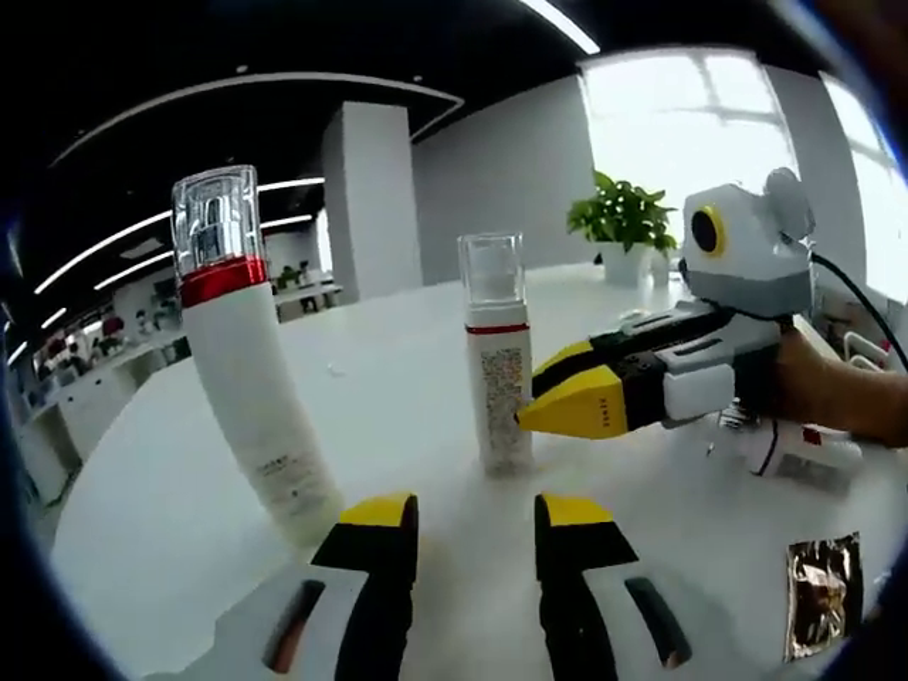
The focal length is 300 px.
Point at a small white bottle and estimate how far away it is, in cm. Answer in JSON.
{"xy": [495, 376], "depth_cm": 13.5}
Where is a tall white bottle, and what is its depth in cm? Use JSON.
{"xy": [248, 383], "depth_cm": 8.6}
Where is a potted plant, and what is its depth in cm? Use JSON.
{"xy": [626, 222], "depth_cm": 74.8}
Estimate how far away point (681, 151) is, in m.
1.35
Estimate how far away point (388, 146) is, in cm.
226.0
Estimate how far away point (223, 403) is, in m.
0.08
